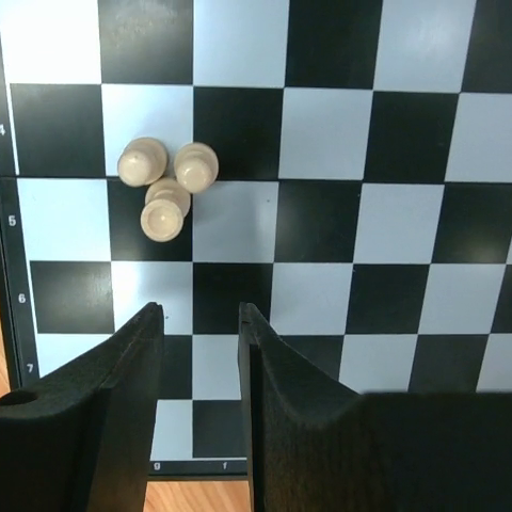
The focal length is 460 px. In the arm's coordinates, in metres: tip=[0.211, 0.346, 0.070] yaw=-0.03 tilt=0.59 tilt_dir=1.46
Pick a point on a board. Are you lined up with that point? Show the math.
Board: at (411, 224)
Where the gripper would land: (199, 280)
Gap right in the picture ~ 0.082 m
Gap up in the picture ~ 0.021 m
Picture right, in the arm's axes = (cos(yaw), sin(yaw)) = (cos(-0.03), sin(-0.03)) = (1.000, -0.030)
Picture up, in the arm's axes = (-sin(yaw), cos(yaw)) = (0.030, 1.000)
Move = gap right * picture right + gap up * picture up = 0.082 * (1.000, -0.030) + 0.021 * (0.030, 1.000) = (0.083, 0.019) m
New position = tip + move = (0.211, 0.346) + (0.083, 0.019) = (0.294, 0.365) m
Distance to move = sqrt(0.083**2 + 0.019**2) = 0.085 m
Lined up (within 0.02 m)? 0.085 >= 0.02, so no
